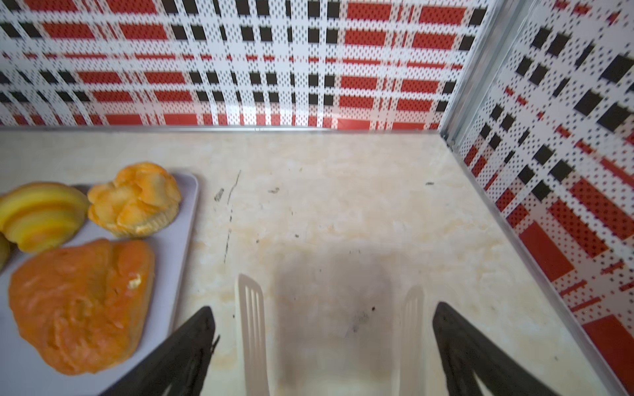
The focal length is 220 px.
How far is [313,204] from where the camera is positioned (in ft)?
0.997

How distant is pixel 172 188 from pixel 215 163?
0.091 metres

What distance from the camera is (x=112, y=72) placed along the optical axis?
1.301 feet

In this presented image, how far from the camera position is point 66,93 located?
1.374 feet

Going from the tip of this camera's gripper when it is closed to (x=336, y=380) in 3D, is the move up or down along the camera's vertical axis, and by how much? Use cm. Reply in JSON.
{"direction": "down", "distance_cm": 9.3}

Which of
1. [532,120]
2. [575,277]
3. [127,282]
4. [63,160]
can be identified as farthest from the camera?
[63,160]

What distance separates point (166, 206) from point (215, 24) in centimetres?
28.6

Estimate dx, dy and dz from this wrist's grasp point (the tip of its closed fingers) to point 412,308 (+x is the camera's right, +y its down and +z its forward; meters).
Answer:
(0.091, 0.056, 0.125)

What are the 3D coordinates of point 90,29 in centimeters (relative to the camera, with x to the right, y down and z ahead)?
(-36.6, -24.3, 35.1)

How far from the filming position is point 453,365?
74 millimetres

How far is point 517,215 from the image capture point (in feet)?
1.101

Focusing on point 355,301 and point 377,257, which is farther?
point 377,257

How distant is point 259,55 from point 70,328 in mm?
400

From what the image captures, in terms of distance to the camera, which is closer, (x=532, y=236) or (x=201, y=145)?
(x=532, y=236)

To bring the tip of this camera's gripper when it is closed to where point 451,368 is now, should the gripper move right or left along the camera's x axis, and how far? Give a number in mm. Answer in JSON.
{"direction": "right", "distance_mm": 45}

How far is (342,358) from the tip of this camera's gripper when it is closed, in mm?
129

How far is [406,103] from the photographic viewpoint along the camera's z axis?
0.436 m

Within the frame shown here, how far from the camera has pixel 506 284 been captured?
238mm

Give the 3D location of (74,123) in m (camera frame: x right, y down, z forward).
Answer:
(-0.507, -0.133, 0.454)

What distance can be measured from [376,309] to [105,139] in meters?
0.502

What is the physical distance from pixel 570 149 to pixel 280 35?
16.91 inches

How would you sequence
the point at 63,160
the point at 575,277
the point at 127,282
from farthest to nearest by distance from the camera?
the point at 63,160 → the point at 575,277 → the point at 127,282

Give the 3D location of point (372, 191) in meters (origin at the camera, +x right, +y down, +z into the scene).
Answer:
(0.075, -0.002, 0.322)

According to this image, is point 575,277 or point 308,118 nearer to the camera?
point 575,277

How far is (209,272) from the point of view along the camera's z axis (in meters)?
0.237

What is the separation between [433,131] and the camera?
0.465 meters

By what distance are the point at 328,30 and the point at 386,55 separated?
4.24 inches
